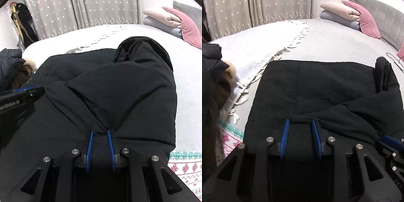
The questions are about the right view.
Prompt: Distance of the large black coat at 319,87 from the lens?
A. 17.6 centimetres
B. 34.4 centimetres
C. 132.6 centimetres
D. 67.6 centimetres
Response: A.

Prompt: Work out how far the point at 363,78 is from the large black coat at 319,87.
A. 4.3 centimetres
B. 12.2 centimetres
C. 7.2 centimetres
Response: B.

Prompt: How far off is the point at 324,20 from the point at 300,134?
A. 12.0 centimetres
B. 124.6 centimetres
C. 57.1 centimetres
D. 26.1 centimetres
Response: B.

